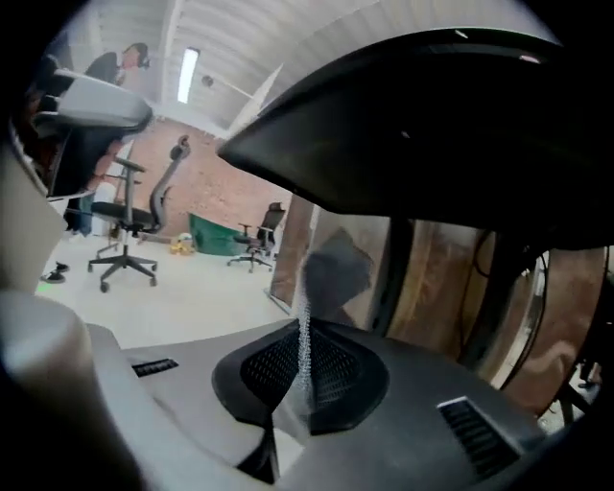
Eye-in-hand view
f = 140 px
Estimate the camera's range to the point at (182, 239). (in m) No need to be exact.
approx. 1.91 m

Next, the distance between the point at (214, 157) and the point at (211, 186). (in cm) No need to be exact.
approx. 67 cm

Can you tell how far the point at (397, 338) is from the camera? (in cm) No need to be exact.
approx. 31 cm

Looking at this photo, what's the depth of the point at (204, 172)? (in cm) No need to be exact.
approx. 255 cm

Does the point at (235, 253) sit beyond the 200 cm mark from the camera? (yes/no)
yes

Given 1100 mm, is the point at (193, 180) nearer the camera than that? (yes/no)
no

